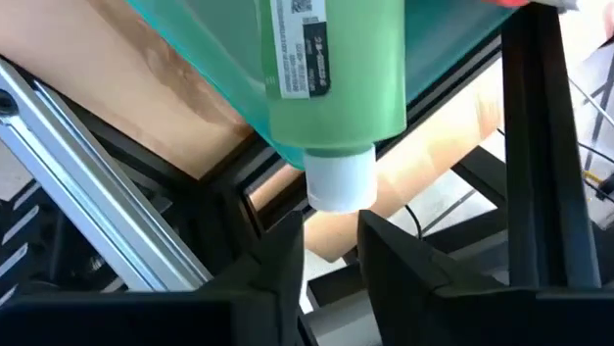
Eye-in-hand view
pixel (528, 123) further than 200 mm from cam No.
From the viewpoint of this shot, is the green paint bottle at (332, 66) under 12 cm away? Yes.
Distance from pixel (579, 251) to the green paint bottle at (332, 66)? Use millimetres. 87 mm.
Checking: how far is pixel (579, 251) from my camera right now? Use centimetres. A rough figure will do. 9 cm.
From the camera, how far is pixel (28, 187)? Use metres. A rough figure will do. 0.32 m.
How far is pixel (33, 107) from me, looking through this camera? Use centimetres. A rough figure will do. 12 cm.
